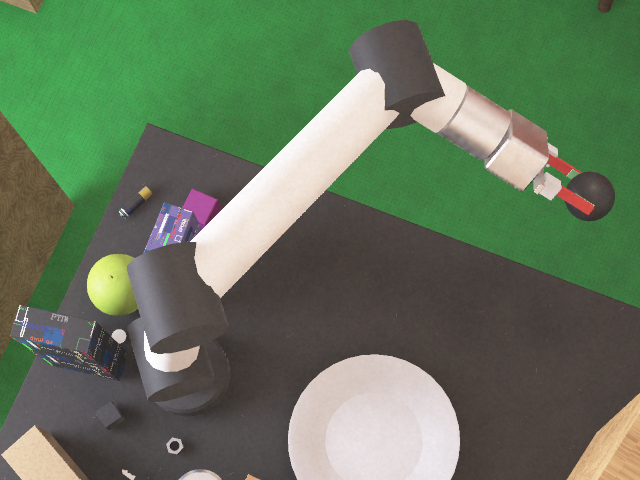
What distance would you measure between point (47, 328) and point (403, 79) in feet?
1.66

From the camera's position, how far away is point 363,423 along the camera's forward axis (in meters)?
1.61

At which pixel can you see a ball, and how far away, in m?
(592, 193), 1.432 m

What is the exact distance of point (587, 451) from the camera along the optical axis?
5.044ft

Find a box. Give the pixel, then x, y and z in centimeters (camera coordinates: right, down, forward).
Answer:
(69,342), at (-29.0, 11.9, 148.0)

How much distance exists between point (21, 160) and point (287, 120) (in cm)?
58.3

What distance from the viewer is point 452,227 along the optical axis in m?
2.49

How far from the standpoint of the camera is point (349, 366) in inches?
63.80

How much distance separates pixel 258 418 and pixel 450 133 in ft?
1.53

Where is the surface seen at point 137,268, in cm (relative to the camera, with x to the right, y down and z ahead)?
(-18.4, 2.9, 129.0)

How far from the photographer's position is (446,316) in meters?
1.65

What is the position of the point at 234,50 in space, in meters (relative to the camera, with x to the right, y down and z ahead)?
(-0.175, -0.388, 2.621)

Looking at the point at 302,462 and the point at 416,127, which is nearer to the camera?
the point at 302,462

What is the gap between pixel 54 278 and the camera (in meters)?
2.51

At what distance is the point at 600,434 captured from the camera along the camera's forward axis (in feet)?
4.93

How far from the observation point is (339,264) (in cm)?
167.9

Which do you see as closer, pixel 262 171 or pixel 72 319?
pixel 262 171

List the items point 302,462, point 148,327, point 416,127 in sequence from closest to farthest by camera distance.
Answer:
point 148,327
point 302,462
point 416,127

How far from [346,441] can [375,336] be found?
0.14 meters
